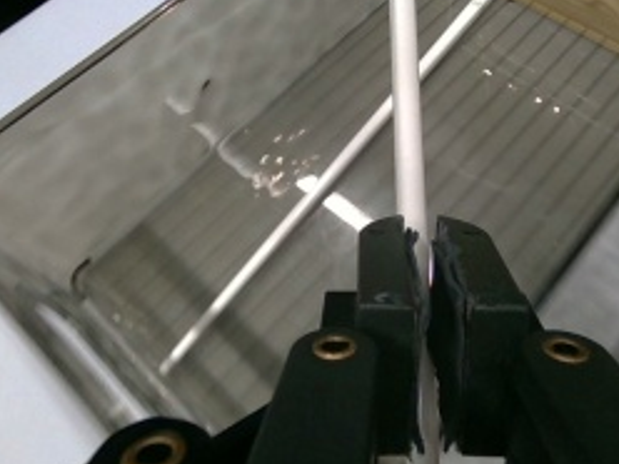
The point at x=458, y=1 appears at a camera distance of 26.3 centimeters.
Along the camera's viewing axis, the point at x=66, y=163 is 19.9 centimeters out.
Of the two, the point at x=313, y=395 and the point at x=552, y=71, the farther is the point at x=552, y=71.
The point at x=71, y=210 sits 21.3 centimeters from the camera.
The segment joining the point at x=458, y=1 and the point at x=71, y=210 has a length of 20.2 centimeters.
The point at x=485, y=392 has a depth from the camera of 7.5 centimeters.
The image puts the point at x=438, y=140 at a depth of 23.2 centimeters.
